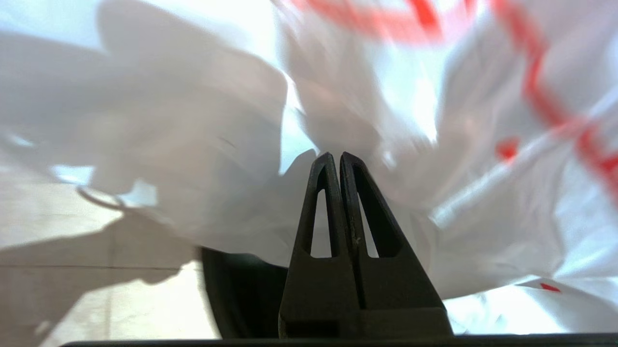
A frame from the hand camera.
The surface at (135, 312) is how far from the camera in mm?
421
i need the depth for the surface at (15, 215)
I need it in mm.
379
Checking: how far is the surface at (63, 191) from my camera right now in mm?
387
Please tell me the depth of the surface at (58, 328) as seen from the camera. I need it in mm.
403
In this picture, how far from the camera is the surface at (106, 317) in mm?
414
